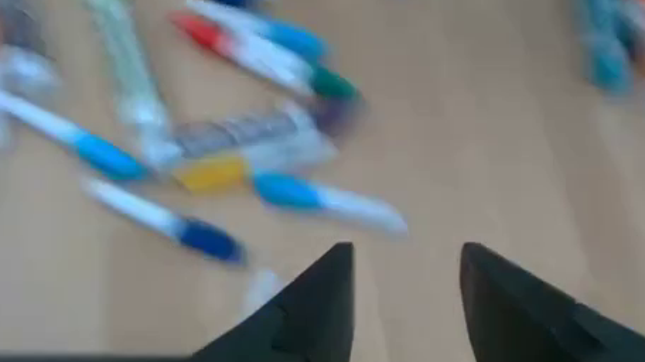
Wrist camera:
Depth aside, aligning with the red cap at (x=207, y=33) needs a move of 0.105 m left and 0.050 m up.
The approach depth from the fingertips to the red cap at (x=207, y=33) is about 0.205 m.
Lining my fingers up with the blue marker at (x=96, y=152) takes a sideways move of 0.152 m left.
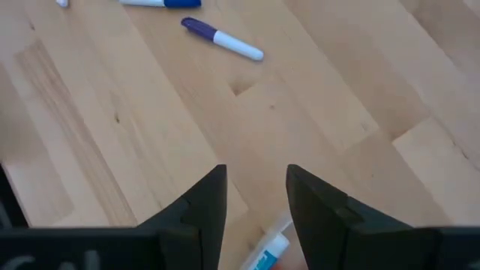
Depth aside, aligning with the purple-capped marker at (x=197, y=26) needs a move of 0.052 m left and 0.070 m up.
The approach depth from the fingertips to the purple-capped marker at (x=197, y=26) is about 0.164 m.
